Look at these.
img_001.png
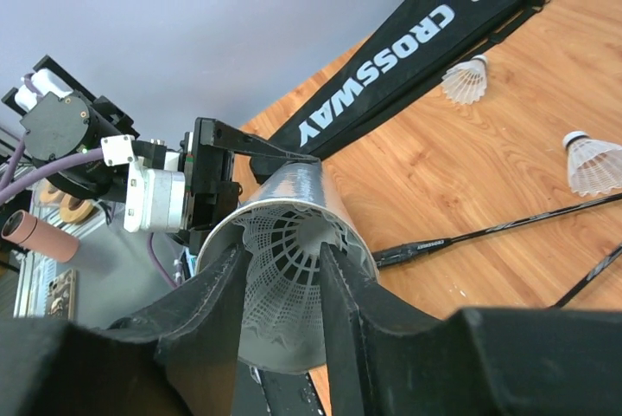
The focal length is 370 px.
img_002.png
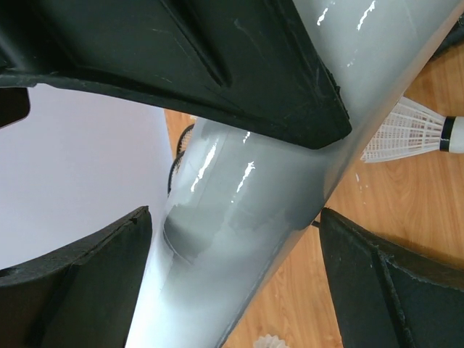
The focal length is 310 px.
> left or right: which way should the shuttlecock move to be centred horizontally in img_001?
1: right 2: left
2
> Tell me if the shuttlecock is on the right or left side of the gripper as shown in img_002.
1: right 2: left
1
